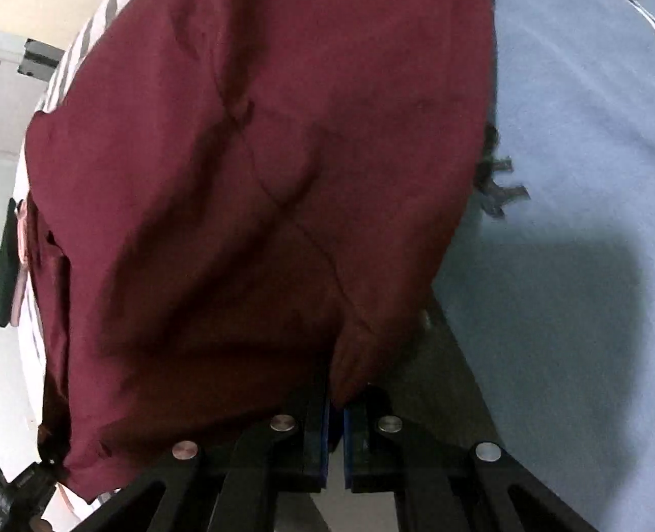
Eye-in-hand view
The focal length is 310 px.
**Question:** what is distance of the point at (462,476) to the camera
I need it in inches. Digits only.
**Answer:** 2.4

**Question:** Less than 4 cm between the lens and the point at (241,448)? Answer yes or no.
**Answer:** No

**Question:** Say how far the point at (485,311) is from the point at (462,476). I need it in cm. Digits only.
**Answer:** 8.0

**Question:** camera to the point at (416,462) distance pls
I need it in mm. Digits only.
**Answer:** 64

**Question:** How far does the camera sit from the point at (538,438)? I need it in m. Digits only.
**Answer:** 0.107

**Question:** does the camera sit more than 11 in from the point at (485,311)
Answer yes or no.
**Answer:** No

